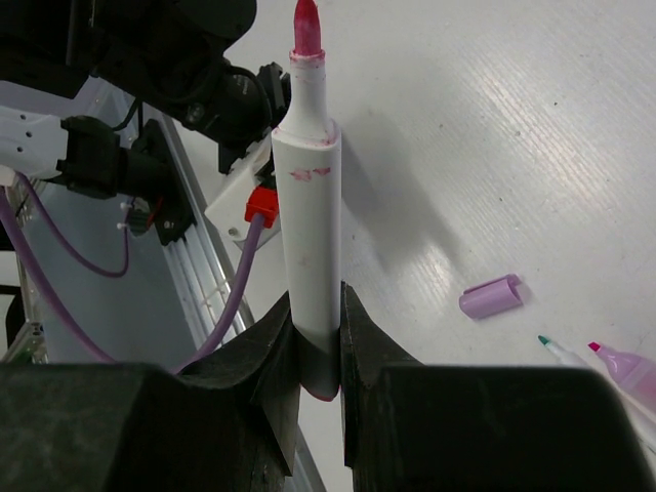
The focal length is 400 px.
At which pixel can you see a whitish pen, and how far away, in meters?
[308,215], 0.080 meters

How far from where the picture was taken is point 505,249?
0.302 metres

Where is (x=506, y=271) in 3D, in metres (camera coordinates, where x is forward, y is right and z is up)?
(0.300, 0.128, -0.020)

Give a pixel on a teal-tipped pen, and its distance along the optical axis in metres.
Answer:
(555, 349), 0.275 metres

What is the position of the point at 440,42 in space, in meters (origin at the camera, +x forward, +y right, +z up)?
(0.350, 0.091, 0.176)

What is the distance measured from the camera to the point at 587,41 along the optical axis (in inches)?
11.14

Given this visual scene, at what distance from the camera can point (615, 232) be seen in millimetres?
263

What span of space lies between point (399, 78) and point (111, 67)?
0.784 ft

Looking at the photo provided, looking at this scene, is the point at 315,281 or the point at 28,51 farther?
the point at 28,51

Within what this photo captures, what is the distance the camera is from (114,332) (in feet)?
2.064

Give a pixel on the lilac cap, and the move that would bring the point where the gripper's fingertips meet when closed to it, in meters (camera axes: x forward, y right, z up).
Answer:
(489, 296), offset (0.141, 0.116, -0.020)

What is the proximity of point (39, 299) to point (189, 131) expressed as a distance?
53.7 centimetres

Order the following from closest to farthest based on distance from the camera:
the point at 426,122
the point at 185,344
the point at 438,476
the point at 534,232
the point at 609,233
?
the point at 438,476
the point at 609,233
the point at 534,232
the point at 426,122
the point at 185,344

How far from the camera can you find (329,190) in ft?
0.252

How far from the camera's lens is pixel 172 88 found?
0.852 feet

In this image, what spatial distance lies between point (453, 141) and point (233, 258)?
0.287m

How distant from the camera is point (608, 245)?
26.4cm

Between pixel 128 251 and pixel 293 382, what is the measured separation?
60.4cm

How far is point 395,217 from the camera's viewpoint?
1.181 ft

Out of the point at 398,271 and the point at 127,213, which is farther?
the point at 127,213

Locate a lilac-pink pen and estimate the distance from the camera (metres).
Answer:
(620, 365), 0.251 metres
